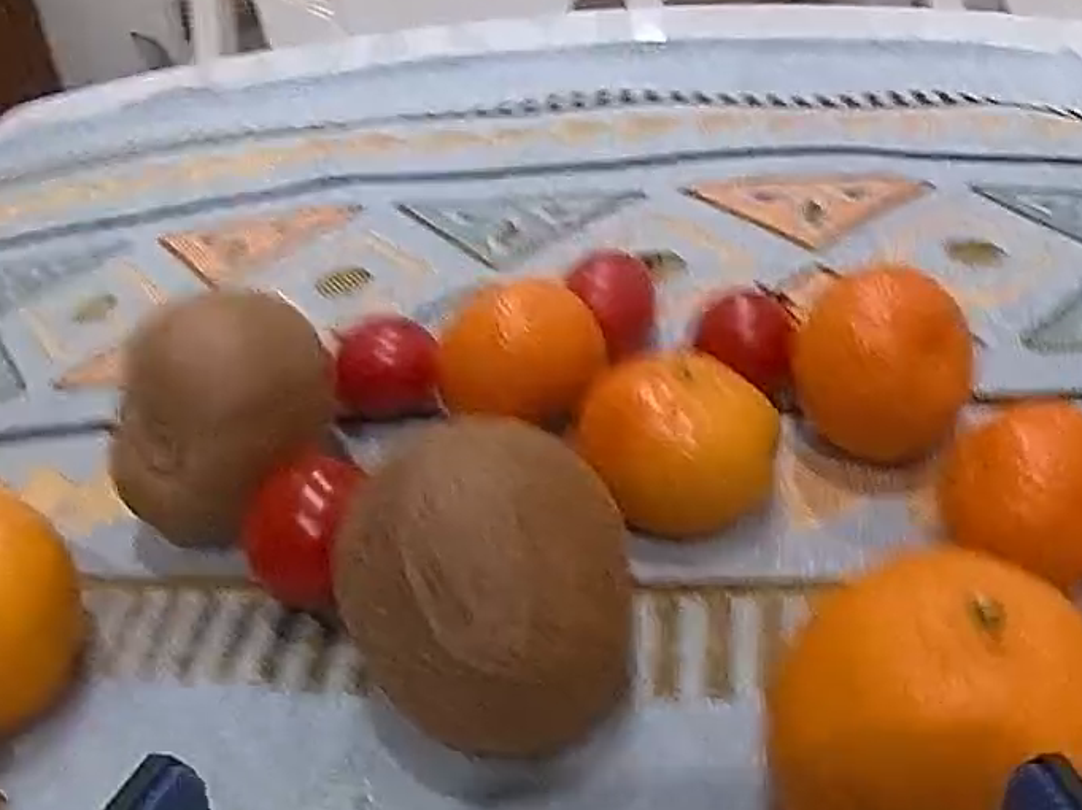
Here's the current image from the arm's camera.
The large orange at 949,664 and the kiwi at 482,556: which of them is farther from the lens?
kiwi

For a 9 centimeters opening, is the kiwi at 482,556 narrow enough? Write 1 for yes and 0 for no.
1

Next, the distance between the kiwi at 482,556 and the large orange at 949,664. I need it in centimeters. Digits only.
7.6

